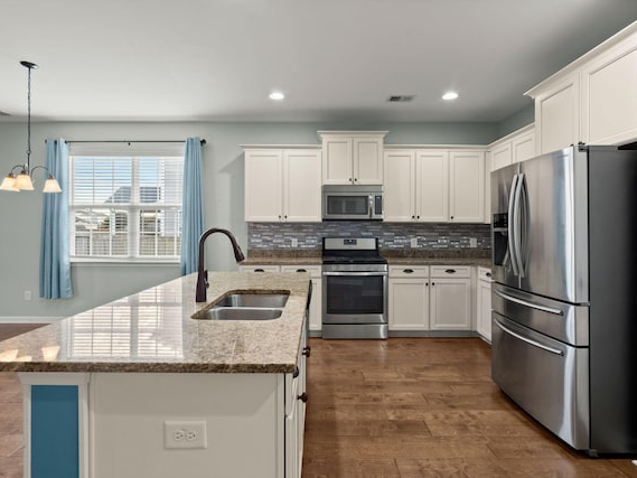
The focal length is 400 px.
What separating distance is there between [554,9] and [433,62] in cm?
96

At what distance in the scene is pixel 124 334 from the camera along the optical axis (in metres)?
1.31

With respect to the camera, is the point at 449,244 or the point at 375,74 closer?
the point at 375,74

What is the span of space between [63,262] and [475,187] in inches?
205

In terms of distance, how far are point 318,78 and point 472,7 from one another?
59.6 inches

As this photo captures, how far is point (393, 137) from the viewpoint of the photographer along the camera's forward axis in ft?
16.8

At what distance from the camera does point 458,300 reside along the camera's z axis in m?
4.63

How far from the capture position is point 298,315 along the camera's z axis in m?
1.65

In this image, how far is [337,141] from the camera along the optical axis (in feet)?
15.3

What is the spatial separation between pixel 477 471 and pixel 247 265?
10.0ft

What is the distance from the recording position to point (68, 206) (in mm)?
5089

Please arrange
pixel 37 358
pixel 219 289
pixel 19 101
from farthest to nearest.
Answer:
pixel 19 101 → pixel 219 289 → pixel 37 358

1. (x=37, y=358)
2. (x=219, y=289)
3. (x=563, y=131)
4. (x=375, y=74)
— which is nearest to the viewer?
(x=37, y=358)

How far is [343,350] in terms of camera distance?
4106 mm

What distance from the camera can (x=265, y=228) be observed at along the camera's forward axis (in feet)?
16.7

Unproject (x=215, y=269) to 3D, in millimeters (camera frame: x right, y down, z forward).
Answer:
(-1344, 394, 5141)

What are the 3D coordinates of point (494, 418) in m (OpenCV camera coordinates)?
(1.15, 1.17, 2.64)

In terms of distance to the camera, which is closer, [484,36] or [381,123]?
[484,36]

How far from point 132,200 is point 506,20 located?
4536 mm

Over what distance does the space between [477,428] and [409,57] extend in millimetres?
2793

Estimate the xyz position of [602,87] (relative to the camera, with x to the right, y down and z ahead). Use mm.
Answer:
(1722, -916, 2458)

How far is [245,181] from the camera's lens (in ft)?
15.4

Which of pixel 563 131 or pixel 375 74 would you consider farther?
pixel 375 74
